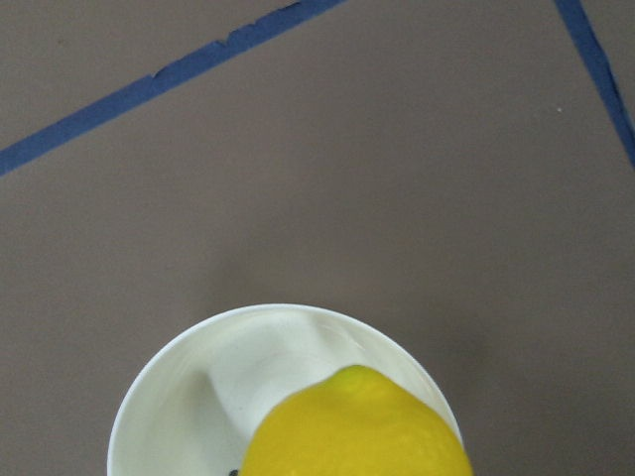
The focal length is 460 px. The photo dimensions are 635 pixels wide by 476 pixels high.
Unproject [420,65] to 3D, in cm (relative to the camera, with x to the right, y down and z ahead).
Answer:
(4.1, -7.0, 18.4)

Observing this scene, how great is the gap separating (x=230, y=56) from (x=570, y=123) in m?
0.139

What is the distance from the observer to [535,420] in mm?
192

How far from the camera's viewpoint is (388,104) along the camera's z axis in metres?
0.185

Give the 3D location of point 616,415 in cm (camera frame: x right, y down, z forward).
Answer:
(12.5, 7.3, 19.2)

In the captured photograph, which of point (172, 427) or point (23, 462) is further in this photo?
point (23, 462)

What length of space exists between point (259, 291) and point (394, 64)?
0.106 meters

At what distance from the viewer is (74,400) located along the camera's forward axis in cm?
19.6

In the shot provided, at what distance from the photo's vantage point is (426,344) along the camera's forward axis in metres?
0.191

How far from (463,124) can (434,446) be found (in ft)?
0.398

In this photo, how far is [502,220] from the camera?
0.187m

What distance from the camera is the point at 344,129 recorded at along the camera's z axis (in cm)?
18.5

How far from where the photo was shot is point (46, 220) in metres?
0.191

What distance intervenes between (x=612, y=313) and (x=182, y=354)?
175 millimetres

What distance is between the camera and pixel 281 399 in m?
0.188

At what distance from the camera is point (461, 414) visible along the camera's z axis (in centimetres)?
19.3

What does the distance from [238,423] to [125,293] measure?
0.235 ft

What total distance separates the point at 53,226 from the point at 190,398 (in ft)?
0.299

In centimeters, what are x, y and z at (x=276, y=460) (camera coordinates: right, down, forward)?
(-1.4, 7.3, 15.4)
